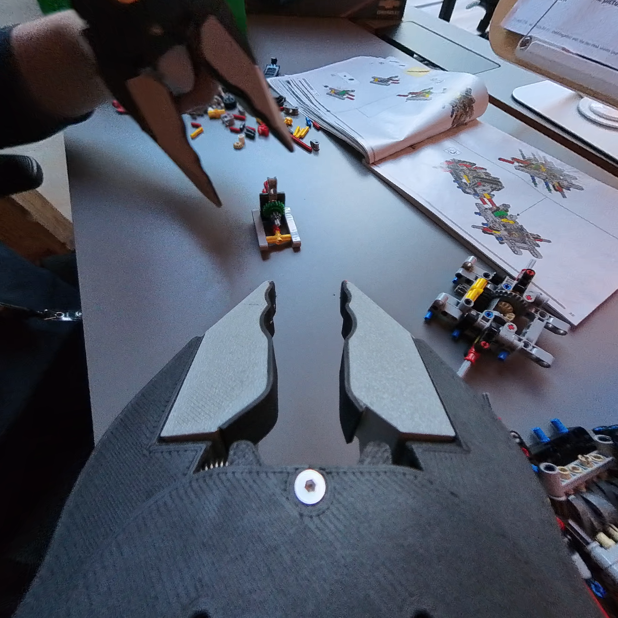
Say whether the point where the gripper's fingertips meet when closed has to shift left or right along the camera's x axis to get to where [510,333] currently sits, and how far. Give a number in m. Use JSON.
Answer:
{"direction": "right", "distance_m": 0.144}

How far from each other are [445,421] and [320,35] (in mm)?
743

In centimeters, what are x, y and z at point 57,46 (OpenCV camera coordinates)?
(-22.8, -23.8, 23.5)

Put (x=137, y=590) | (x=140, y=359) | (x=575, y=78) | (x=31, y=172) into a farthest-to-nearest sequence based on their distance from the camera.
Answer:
(x=31, y=172), (x=575, y=78), (x=140, y=359), (x=137, y=590)

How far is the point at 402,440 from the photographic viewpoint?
0.063 m

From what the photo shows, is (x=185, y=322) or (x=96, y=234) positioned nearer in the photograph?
(x=185, y=322)

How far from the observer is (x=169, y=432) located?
0.063 m

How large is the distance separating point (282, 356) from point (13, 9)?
15.489ft

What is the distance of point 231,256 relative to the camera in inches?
9.97

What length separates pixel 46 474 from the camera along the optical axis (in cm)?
21.8

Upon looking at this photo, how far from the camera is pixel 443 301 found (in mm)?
201

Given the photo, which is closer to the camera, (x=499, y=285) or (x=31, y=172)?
(x=499, y=285)

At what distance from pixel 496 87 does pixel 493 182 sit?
0.257 meters

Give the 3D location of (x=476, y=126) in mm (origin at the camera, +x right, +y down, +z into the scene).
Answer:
(227, -248, 351)

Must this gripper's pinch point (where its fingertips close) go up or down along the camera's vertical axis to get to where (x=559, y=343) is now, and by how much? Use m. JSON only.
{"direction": "down", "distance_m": 0.041}

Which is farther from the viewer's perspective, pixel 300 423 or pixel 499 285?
pixel 499 285

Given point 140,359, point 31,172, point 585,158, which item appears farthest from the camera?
point 31,172

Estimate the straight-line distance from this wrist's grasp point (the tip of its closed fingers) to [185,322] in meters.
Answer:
0.126

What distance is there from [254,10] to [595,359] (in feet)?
2.843

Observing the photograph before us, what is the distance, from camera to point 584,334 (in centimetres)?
21.1

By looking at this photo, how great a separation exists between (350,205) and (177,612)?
0.990 feet

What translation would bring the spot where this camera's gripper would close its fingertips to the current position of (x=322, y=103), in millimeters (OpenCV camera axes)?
(21, -290, 230)

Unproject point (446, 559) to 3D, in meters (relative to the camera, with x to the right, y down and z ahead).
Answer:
(0.022, 0.040, 0.041)

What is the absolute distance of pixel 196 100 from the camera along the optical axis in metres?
0.237

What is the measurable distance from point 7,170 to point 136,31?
1.059 ft

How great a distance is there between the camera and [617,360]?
0.199 m

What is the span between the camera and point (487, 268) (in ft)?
0.801
